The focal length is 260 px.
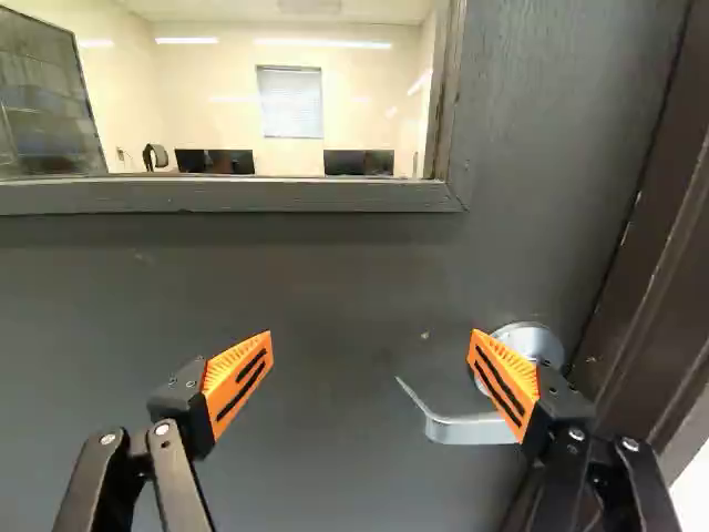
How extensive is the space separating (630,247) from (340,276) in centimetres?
23.7

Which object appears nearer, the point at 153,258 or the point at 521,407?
the point at 521,407

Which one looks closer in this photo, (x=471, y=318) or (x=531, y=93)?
(x=531, y=93)

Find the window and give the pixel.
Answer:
(255,100)

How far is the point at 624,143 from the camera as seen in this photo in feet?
0.636

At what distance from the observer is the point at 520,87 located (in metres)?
0.179

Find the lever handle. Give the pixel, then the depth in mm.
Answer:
(466, 429), 195 mm

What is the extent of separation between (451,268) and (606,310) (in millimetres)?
144

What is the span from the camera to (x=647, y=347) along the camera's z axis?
20.0 cm

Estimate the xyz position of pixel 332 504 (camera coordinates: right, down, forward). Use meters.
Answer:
(-0.039, 0.277, 0.317)

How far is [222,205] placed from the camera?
182 millimetres

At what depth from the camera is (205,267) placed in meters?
0.208

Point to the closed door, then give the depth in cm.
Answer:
(321, 277), 21.6 cm

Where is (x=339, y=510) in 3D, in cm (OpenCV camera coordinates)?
(-3.1, 28.8, 32.2)

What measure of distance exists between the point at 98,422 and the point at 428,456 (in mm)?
344

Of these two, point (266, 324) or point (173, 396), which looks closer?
point (173, 396)

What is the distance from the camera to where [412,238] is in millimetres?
211

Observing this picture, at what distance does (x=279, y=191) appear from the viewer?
18.2 centimetres

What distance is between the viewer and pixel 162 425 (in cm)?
10.1

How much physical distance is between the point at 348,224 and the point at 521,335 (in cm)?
18.5
